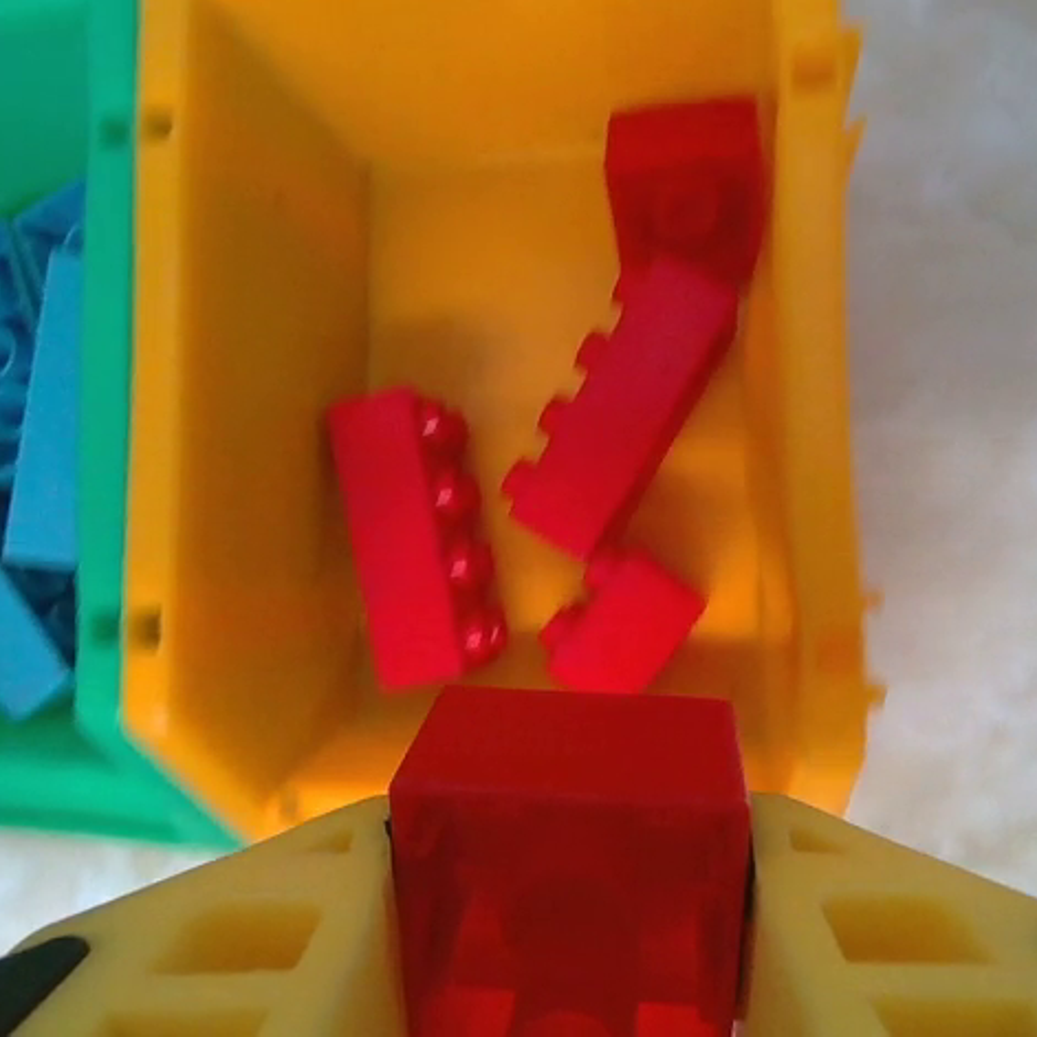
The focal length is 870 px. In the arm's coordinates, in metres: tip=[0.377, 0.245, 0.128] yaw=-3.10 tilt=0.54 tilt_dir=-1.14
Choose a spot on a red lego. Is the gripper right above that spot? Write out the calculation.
Red lego: pixel (569, 850)
Where the gripper would land: (574, 845)
Gap right in the image ≈ 0.003 m
Gap up in the image ≈ 0.005 m
Image right, in the arm's axes = (cos(yaw), sin(yaw)) = (cos(-3.10), sin(-3.10)) = (-0.999, -0.042)
Image up, in the arm's axes = (-sin(yaw), cos(yaw)) = (0.042, -0.999)
Move = gap right · image right + gap up · image up = 0.003 · (-0.999, -0.042) + 0.005 · (0.042, -0.999) = (-0.003, -0.005) m
Target = tip + move = (0.377, 0.245) + (-0.003, -0.005) = (0.374, 0.240) m
Distance to move = √((-0.003)² + (-0.005)²) = 0.006 m
Lined up (within 0.02 m)? 0.006 < 0.02, so yes
